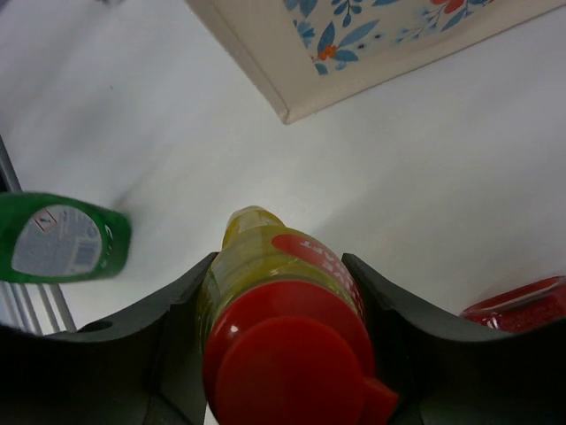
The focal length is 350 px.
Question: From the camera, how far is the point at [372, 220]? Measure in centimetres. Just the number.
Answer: 31.8

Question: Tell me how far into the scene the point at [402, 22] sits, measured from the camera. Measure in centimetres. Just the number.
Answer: 28.8

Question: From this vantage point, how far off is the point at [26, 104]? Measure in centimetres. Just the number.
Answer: 54.3

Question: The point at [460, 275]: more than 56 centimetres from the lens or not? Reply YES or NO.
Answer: NO

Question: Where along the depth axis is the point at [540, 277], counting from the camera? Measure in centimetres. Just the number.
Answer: 26.5

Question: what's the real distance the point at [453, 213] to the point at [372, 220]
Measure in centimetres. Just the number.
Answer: 6.8

